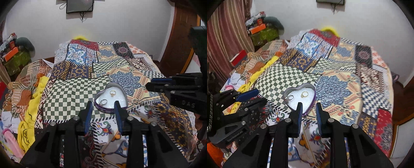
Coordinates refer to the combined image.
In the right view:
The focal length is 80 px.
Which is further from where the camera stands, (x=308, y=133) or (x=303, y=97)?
(x=303, y=97)

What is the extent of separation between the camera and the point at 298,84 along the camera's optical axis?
0.297 metres

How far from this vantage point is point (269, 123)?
211mm

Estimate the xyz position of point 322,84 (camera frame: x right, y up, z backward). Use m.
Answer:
(0.052, 0.005, -0.280)

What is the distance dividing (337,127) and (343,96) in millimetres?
197

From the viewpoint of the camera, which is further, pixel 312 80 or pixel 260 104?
pixel 312 80

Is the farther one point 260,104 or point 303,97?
point 303,97

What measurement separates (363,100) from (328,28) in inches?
49.11

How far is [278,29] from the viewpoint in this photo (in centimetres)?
127.3

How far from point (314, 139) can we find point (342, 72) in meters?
0.278

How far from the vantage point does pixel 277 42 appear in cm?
85.6

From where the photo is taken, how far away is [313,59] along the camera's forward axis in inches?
17.00

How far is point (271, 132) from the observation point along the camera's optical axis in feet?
0.203

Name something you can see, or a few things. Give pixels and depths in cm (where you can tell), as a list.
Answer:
- gold ring (304, 94)
- heart-shaped tin (286, 90): 25.1 cm
- patchwork bedspread (336, 84): 27.7 cm
- silver ring (289, 97)

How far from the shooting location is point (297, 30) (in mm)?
1226

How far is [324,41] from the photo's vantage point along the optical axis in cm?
50.3

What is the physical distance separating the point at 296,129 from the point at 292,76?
28.3 cm

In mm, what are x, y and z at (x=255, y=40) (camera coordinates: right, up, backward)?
(-1042, 891, -1155)
